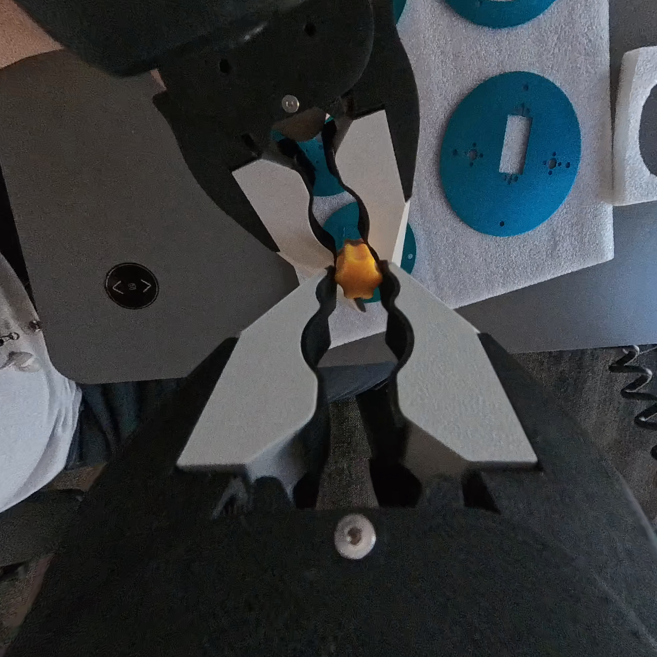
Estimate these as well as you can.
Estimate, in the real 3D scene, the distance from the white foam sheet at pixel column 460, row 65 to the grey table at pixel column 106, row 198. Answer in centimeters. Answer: Approximately 26 cm
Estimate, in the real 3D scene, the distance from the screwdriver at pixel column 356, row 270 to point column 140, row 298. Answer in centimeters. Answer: Approximately 21 cm
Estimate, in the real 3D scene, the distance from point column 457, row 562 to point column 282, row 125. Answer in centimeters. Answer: Approximately 16 cm
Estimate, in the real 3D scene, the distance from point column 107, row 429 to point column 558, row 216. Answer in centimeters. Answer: Approximately 51 cm
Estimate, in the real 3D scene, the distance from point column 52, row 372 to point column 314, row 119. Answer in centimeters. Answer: Approximately 34 cm
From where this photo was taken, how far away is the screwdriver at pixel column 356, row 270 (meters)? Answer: Approximately 0.12 m
